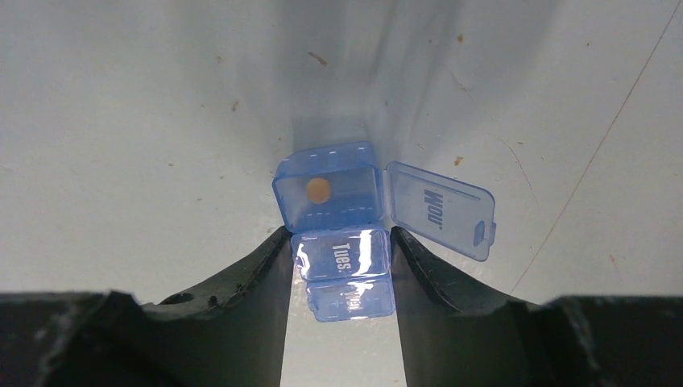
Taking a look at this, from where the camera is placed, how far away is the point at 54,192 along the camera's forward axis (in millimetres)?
158

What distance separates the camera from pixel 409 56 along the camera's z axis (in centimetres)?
12.5

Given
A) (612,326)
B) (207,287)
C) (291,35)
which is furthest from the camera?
(291,35)

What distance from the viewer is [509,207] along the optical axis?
6.32 inches

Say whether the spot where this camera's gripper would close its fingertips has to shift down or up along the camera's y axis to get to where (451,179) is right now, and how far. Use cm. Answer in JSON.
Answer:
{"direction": "up", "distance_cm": 2.4}

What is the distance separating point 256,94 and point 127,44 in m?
0.048

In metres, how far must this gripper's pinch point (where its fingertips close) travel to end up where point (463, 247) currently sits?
0.051

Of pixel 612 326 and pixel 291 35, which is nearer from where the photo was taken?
pixel 612 326

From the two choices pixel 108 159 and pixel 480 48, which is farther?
pixel 108 159

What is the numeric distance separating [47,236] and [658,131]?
28.3 cm

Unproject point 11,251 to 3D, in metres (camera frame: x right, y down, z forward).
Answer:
(-0.173, 0.030, 0.179)

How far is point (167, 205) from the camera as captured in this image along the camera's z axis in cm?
16.2

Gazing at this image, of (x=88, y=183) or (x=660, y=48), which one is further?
(x=88, y=183)

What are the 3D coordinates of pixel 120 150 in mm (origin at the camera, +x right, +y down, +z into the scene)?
(-95, -19, 146)

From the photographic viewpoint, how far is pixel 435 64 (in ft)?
0.415

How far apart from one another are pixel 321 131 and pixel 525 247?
0.118 m

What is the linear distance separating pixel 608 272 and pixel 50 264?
29.8cm

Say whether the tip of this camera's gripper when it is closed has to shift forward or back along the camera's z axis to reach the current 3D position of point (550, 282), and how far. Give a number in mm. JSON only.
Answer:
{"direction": "forward", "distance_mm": 38}

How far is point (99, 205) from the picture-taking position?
16.2 centimetres

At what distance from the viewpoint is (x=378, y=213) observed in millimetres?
135

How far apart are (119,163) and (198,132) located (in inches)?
1.60

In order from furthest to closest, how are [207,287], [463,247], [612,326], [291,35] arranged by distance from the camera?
[463,247]
[291,35]
[207,287]
[612,326]

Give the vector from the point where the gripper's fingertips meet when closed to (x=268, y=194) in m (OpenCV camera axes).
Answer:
(-0.034, -0.017, 0.008)

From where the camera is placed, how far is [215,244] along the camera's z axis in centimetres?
17.5

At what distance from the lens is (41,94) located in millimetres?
134

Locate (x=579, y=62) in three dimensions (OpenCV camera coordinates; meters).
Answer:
(0.086, -0.048, 0.125)

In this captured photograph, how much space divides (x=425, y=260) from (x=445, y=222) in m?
0.043
